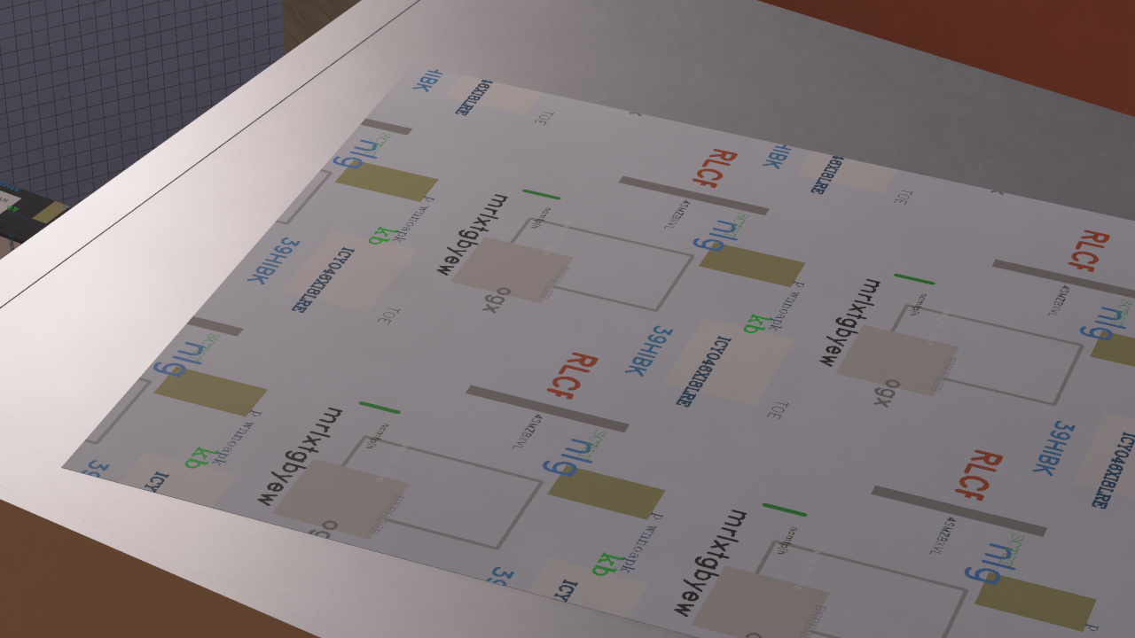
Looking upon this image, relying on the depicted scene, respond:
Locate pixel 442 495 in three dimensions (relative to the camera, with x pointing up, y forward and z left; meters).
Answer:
(-0.043, 0.793, 0.030)

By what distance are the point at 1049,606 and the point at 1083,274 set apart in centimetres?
14.0

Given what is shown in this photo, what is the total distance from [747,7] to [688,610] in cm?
28.5

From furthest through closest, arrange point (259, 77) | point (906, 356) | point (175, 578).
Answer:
point (259, 77) → point (906, 356) → point (175, 578)

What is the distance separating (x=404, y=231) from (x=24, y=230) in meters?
0.748

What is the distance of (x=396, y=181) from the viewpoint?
0.908 metres

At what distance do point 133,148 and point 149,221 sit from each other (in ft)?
3.748

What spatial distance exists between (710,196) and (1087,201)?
104 millimetres

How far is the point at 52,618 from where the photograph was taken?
2.634ft

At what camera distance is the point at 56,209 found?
63.69 inches

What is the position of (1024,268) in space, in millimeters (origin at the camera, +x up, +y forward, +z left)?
(13, 876, -122)

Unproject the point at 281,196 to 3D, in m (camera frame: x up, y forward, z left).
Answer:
(0.034, 0.902, 0.079)

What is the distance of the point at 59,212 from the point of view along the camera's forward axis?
1.616m

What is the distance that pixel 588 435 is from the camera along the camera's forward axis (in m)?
0.813

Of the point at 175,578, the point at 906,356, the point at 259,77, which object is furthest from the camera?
the point at 259,77

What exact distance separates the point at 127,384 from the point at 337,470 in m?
0.065

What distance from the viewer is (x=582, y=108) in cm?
94.1

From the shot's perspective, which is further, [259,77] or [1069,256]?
[259,77]

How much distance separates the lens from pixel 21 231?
1601mm

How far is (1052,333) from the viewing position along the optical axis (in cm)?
85.2

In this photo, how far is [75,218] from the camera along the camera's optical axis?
0.891m

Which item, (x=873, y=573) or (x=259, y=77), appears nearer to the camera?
(x=873, y=573)
